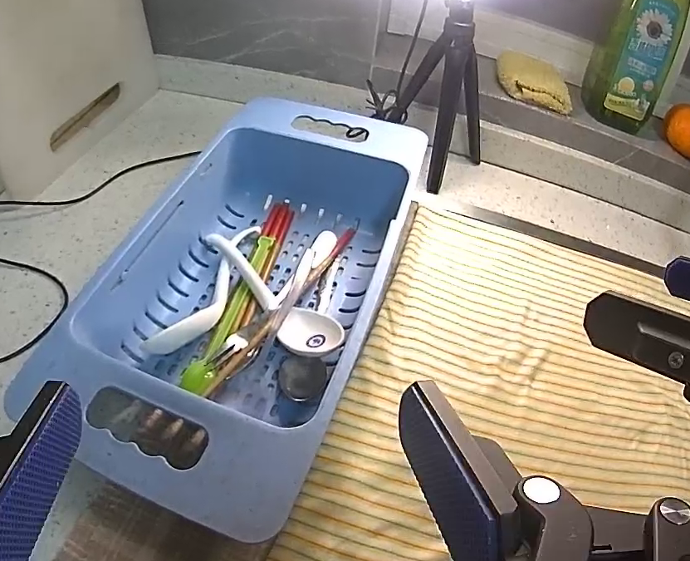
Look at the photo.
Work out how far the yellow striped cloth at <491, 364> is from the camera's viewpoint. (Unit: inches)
14.6 inches.
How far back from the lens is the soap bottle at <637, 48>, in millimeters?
475 millimeters.
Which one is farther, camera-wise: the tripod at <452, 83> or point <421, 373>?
The tripod at <452, 83>.
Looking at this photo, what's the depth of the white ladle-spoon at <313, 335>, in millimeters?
373 millimeters.
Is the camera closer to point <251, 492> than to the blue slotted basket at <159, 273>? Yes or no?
Yes.
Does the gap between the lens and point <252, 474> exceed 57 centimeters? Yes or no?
No.
